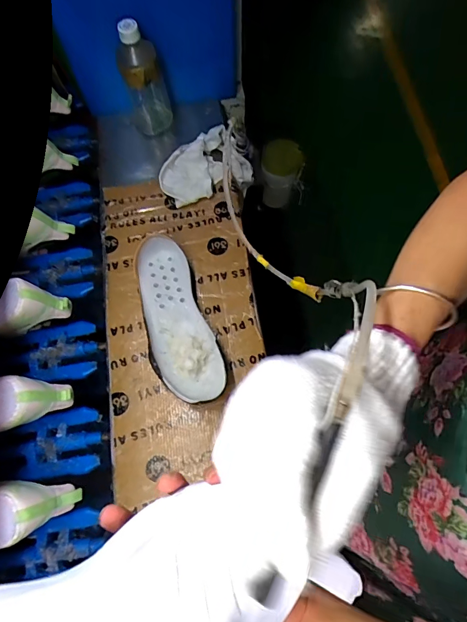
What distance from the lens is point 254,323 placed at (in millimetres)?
602

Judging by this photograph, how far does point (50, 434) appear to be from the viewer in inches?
22.66

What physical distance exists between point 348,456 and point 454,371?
0.190m

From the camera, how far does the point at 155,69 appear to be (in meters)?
0.593

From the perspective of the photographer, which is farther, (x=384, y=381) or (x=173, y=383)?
(x=173, y=383)

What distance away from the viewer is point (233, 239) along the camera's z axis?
64.3 cm

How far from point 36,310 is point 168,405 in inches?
9.13

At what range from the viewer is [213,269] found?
62.9 cm

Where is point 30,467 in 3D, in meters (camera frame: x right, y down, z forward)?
(-0.290, 0.224, 0.561)

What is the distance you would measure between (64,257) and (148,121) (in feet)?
0.894

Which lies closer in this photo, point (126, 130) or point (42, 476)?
point (42, 476)

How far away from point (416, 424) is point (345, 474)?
0.604 ft

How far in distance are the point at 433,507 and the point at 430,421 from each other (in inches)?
2.64

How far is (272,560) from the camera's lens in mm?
190

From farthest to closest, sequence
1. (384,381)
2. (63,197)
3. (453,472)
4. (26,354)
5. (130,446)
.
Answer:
1. (63,197)
2. (26,354)
3. (130,446)
4. (453,472)
5. (384,381)

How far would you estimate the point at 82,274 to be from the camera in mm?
646

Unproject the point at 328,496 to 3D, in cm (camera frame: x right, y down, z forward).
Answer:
(4.8, 9.5, 20.0)

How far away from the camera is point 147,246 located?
59.2cm

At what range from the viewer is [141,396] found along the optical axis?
0.564 m

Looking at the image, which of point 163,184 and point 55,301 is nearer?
point 55,301

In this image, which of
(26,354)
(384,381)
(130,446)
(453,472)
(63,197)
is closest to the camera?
(384,381)

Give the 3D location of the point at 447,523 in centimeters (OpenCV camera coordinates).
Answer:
(16.1, 16.0, 29.6)

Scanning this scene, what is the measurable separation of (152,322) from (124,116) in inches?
15.30
